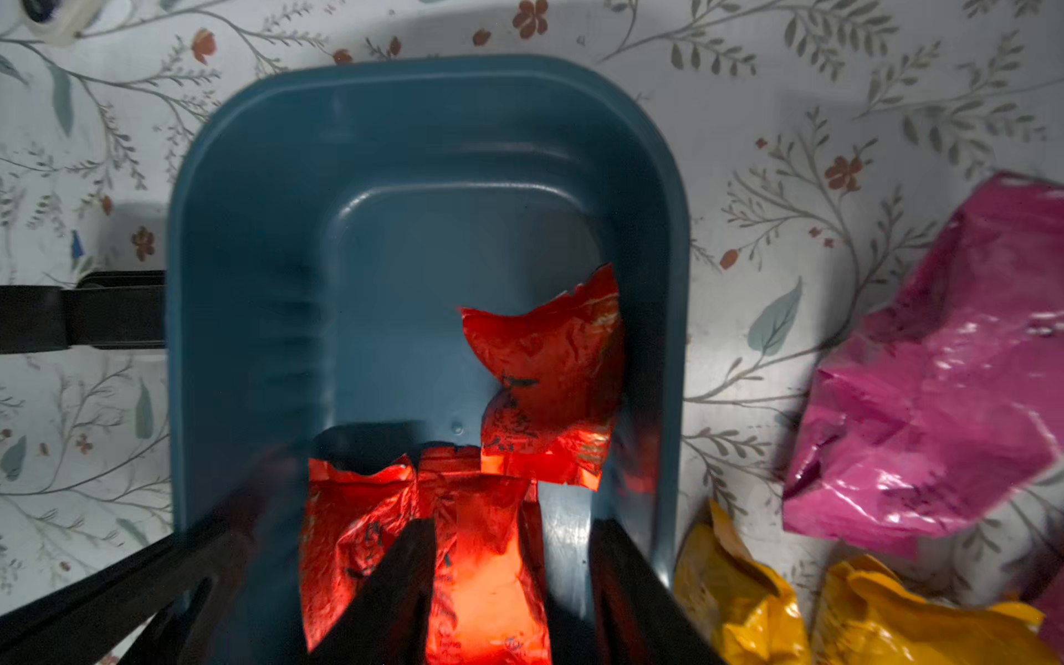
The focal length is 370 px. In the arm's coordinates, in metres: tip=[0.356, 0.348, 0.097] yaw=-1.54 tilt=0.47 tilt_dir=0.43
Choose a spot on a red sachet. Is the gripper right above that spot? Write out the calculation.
Red sachet: pixel (552, 352)
Going straight down, the gripper lands at: (547, 455)
Offset right in the picture ≈ 0.004 m
Offset up in the picture ≈ 0.042 m
Picture right, in the arm's axes = (cos(yaw), sin(yaw)) = (cos(-1.54), sin(-1.54)) = (0.031, -1.000)
Picture up, in the arm's axes = (-sin(yaw), cos(yaw)) = (1.000, 0.031)
Move = offset right × picture right + offset up × picture up = 0.004 × (0.031, -1.000) + 0.042 × (1.000, 0.031) = (0.042, -0.003) m
New position = tip + move = (0.356, 0.348) + (0.042, -0.003) = (0.398, 0.345) m
Length of the move = √(0.042² + (-0.003)²) = 0.042 m
Lined up (within 0.02 m)? 0.042 ≥ 0.02, so no
